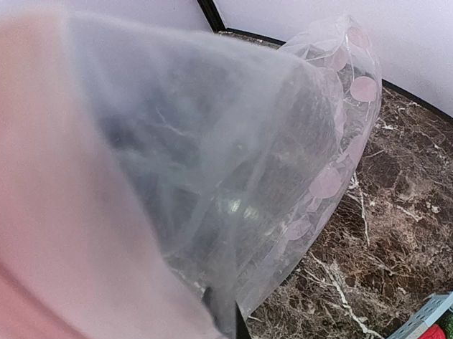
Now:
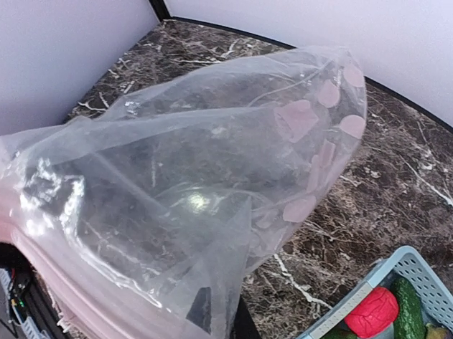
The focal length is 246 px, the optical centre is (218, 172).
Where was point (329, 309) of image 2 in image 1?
out of view
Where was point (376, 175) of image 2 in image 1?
[436, 210]
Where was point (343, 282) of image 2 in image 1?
[397, 315]
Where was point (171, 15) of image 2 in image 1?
[226, 26]
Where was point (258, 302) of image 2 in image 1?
[316, 332]
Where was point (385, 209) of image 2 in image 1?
[442, 245]
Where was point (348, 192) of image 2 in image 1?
[410, 227]
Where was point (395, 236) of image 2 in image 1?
[448, 272]
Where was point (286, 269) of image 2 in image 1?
[346, 301]
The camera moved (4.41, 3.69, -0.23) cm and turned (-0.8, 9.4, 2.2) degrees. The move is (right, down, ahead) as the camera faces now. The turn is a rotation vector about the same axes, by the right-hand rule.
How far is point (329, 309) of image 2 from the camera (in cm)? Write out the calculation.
Same point in image 1: out of view, so can't triangulate
Depth by eye ≈ 26.6 cm
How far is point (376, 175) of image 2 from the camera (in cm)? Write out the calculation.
Same point in image 1: (436, 210)
Lens distortion: too large to triangulate
Depth by eye ≈ 31.9 cm
